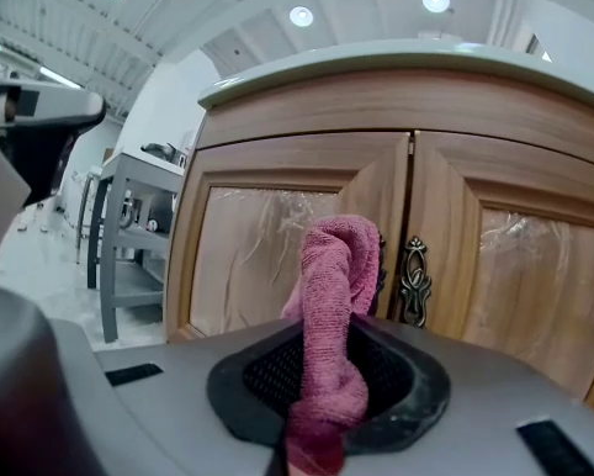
For the point at (354, 135) and the point at (478, 189), which is farther from the camera? Tell me briefly.

The point at (354, 135) is more distant.

For the point at (269, 299) and the point at (488, 286), which is farther from the camera? Tell me briefly.

The point at (269, 299) is more distant.

For the point at (500, 246) and the point at (348, 128), which is farther from the camera? Tell me briefly.

The point at (348, 128) is more distant.

How far does the point at (354, 135) sit from the point at (500, 246) in millimetres? Tell me briefly.

It comes to 131 millimeters.

What's the range from the camera to the point at (493, 333) in millimetres? Tell me briefly.

Depth: 70 millimeters.

How far is the point at (488, 286) located from the point at (269, 299) in millimetres? Tell me briefly.

Somewhere around 168 millimeters.

